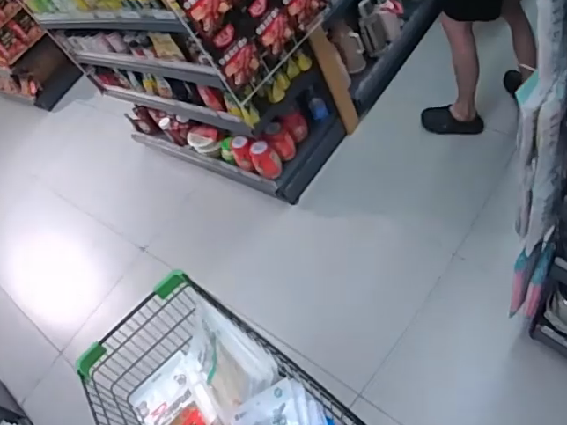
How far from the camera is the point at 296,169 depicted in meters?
2.128

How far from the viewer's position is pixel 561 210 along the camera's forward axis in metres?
1.105

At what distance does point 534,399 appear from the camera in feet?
4.705

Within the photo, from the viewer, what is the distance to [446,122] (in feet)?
7.074

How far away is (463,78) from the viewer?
1.934 m

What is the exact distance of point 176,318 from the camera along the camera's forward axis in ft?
4.244

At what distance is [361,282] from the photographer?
196.7cm

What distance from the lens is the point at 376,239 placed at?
201.4cm
